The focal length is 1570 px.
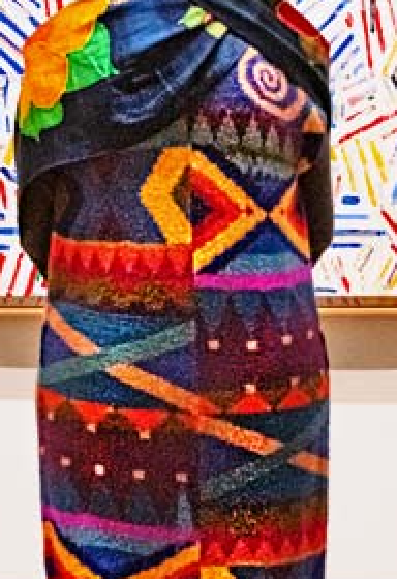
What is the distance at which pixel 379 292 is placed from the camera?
314 centimetres

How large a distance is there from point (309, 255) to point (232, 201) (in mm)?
169

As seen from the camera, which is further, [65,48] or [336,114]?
[336,114]

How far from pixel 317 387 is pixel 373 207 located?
129cm

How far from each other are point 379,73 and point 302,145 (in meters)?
1.26

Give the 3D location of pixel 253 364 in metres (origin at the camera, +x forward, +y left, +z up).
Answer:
(1.82, -0.06, -0.09)

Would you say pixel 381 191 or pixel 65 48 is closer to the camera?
pixel 65 48

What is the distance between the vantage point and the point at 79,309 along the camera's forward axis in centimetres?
185

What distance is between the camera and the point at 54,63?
1870mm

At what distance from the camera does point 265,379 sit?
1.83m

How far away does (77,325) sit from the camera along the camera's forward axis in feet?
6.06

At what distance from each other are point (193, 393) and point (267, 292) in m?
0.15

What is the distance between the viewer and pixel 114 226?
183 cm

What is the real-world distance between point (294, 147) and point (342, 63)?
1288mm

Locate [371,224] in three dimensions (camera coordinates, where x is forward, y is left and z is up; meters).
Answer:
(3.14, -0.34, 0.13)

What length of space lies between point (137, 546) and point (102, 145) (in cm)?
47

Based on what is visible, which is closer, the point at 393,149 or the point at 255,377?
the point at 255,377

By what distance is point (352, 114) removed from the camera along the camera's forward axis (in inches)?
123

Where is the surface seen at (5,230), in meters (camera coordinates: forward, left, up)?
(3.12, 0.38, 0.12)

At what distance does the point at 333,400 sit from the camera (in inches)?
126

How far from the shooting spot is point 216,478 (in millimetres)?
1825
